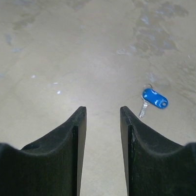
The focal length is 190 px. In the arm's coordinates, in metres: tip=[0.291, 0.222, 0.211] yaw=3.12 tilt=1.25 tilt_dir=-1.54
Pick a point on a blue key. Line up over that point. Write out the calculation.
Blue key: pixel (155, 99)
Where the gripper would land: (123, 137)
Offset right in the image ≈ 0.060 m
Offset up in the image ≈ 0.064 m
Image right, in the arm's axes = (cos(yaw), sin(yaw)) = (cos(3.12), sin(3.12)) = (-1.000, 0.022)
Image up, in the arm's axes = (-sin(yaw), cos(yaw)) = (-0.022, -1.000)
Move = offset right × image right + offset up × image up = 0.060 × (-1.000, 0.022) + 0.064 × (-0.022, -1.000) = (-0.061, -0.063) m
Target = tip + move = (0.291, 0.222) + (-0.061, -0.063) = (0.230, 0.159) m
Length of the move = √((-0.061)² + (-0.063)²) = 0.088 m
Lined up before moving (within 0.02 m)? 0.088 ≥ 0.02, so no
